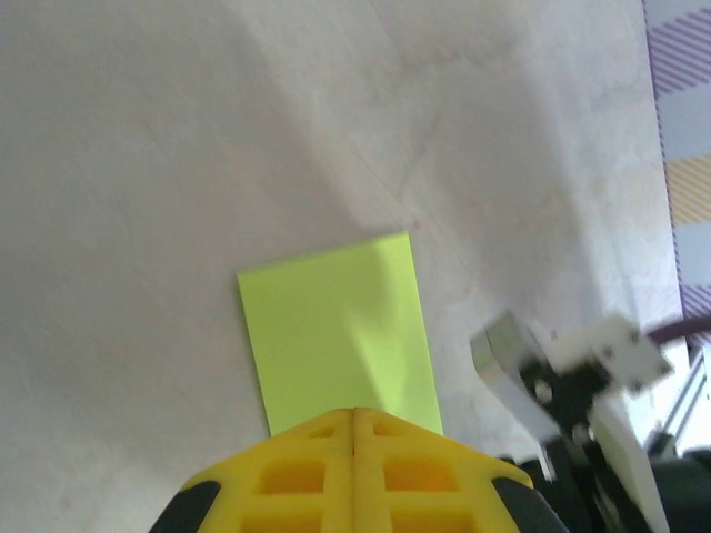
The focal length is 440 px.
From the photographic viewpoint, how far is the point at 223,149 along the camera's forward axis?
0.153 m

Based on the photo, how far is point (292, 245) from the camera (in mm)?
170

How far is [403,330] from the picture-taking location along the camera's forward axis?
0.686 ft

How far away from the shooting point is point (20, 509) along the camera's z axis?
11.1 cm

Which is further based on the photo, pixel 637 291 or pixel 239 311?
pixel 637 291

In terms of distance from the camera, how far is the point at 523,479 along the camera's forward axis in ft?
0.208

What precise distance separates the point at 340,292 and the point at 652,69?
636mm

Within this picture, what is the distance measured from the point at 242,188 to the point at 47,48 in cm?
6.7

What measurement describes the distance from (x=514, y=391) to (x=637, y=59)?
1.661 ft

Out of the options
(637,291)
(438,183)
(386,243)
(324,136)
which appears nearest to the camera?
(324,136)

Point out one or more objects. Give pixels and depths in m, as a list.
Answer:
- paper (333,329): 0.181 m

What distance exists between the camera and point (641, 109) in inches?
19.04

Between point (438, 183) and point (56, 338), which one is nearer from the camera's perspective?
point (56, 338)

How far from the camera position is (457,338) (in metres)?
0.236

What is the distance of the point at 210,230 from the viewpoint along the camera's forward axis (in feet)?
0.487

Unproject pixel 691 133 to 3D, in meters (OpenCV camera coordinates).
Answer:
(0.451, -0.177, 0.568)

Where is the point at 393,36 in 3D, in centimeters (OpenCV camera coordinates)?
(2.2, -11.5, 21.5)

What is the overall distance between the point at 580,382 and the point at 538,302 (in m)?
0.156
